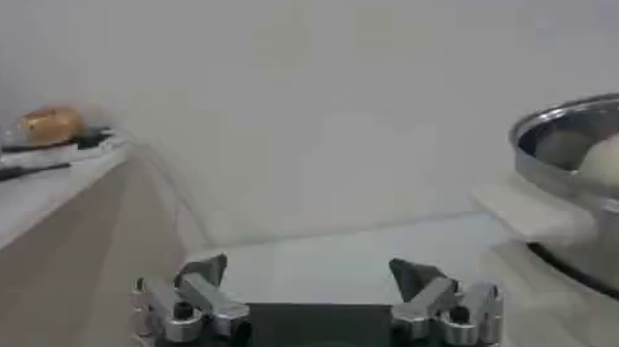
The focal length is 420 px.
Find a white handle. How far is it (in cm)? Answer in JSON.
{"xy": [548, 220], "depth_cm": 26.6}
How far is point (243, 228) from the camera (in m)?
0.730
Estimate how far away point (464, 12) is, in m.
0.597
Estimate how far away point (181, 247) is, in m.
0.754
